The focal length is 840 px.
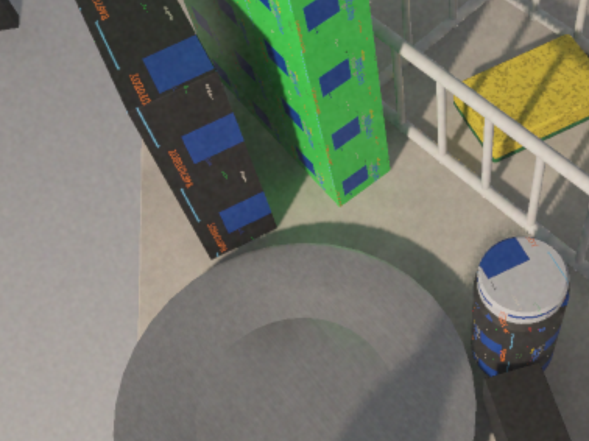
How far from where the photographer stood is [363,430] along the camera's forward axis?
0.607 m

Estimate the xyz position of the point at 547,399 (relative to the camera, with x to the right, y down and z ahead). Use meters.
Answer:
(0.169, 0.119, 0.544)

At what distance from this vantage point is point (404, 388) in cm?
61.6

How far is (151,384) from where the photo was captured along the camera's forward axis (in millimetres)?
642

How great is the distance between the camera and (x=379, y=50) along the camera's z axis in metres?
0.791

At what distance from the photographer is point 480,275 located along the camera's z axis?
1.711 ft

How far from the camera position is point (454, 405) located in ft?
1.935

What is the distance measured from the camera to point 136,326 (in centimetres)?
169.1

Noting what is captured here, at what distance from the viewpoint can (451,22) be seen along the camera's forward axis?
0.778 m

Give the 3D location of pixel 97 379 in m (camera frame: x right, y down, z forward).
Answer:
(-0.384, 0.311, 1.647)

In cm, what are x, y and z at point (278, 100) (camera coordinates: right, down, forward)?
(-1.2, -9.4, 67.0)

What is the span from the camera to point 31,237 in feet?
6.045

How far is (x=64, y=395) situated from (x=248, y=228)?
1085 millimetres
